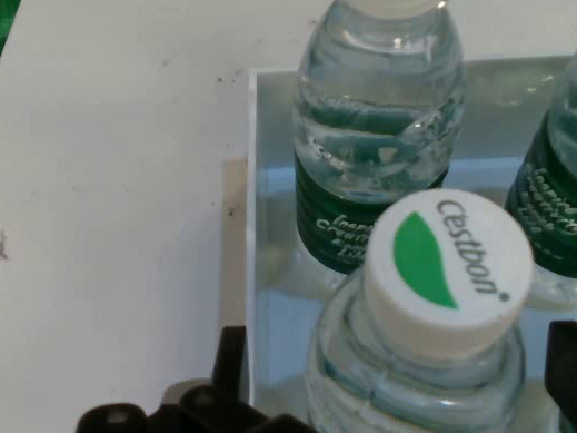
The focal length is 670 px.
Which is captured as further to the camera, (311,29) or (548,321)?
(311,29)

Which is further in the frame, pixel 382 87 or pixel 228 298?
pixel 228 298

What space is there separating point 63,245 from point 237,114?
0.406 feet

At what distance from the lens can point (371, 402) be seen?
0.162 metres

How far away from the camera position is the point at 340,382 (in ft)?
0.552

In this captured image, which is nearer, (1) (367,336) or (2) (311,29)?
(1) (367,336)

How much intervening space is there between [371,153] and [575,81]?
0.074 m

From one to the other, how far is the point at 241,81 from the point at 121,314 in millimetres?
159

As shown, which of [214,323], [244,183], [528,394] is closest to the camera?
[528,394]

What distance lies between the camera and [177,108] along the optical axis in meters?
0.400

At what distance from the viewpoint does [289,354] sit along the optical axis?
1.041ft

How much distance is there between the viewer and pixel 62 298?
1.118ft

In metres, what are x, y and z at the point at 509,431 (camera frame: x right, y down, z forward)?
(0.096, 0.093, 0.296)

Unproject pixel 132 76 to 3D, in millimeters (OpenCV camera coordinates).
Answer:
(-96, -86, 414)

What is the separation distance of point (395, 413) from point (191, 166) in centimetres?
24.3

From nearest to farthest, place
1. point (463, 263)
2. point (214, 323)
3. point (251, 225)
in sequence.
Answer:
point (463, 263) < point (251, 225) < point (214, 323)

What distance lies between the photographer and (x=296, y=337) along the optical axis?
321mm

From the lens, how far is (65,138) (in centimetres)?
39.3

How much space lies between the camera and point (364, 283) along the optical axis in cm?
14.2

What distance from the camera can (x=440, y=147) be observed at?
22.7 cm

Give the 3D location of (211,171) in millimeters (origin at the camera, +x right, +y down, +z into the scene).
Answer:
(-43, -25, 376)

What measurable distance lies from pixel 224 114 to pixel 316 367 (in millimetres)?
241

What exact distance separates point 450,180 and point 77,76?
23.4 cm
